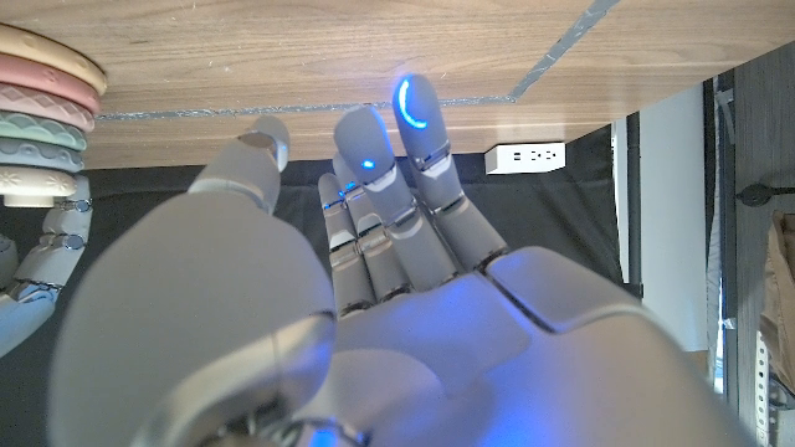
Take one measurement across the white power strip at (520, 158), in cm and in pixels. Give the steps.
Real size ~ 15.2 cm
Edge pixels: (486, 159), (564, 157)
Apparent size = sqrt((564 - 486)**2 + (159 - 157)**2) = 78 px
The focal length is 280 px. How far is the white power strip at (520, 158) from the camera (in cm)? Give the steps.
Depth = focal length * real size / apparent size = 280 * 15.2 / 78 = 54.6 cm
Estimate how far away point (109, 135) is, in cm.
41.6
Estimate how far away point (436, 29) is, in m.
0.222
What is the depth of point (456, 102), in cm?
35.5
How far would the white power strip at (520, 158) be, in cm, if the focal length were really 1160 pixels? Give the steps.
Depth = focal length * real size / apparent size = 1160 * 15.2 / 78 = 226.1 cm
